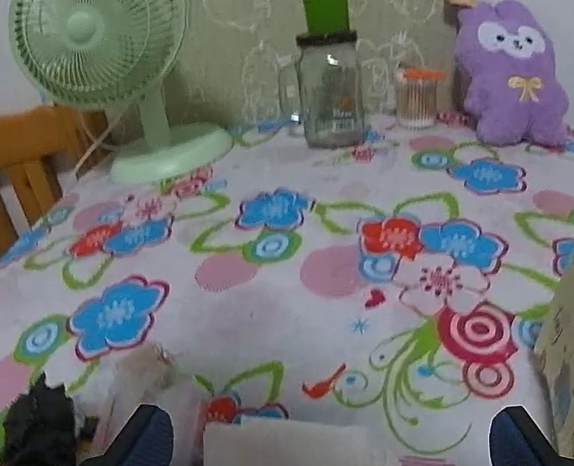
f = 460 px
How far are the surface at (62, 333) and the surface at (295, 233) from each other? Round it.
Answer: The distance from the surface at (62, 333) to the surface at (295, 233) is 8 inches.
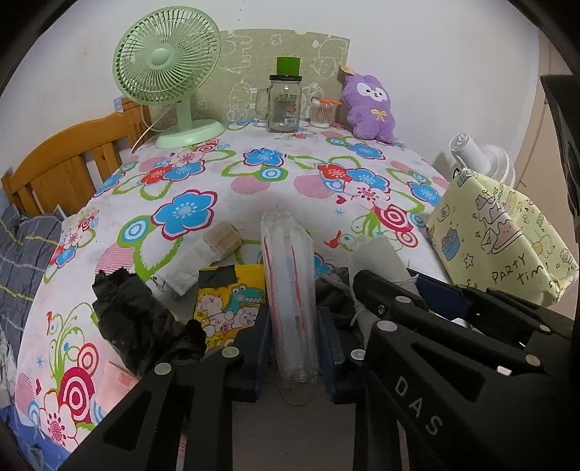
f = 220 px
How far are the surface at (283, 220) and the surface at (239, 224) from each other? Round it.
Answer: The distance from the surface at (283, 220) to the surface at (239, 224) is 4 inches.
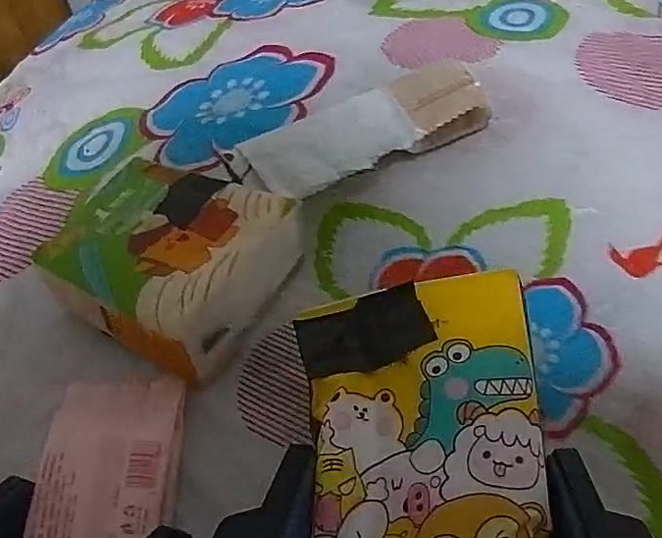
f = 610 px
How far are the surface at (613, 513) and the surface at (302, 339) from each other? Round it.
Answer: The distance from the surface at (613, 513) to the surface at (302, 339) is 3 inches.
